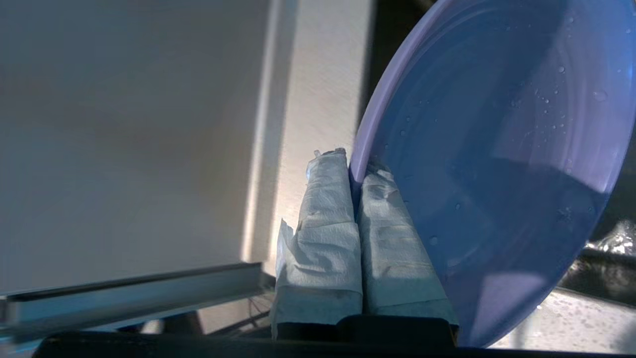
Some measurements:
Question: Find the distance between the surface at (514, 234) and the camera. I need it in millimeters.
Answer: 201 mm

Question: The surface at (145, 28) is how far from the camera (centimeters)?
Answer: 41 cm

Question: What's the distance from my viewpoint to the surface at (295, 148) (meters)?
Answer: 0.52 m

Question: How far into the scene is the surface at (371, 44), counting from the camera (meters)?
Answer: 0.46 m

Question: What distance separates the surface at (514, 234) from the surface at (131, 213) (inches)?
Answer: 17 in

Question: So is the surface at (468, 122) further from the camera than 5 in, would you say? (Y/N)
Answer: Y

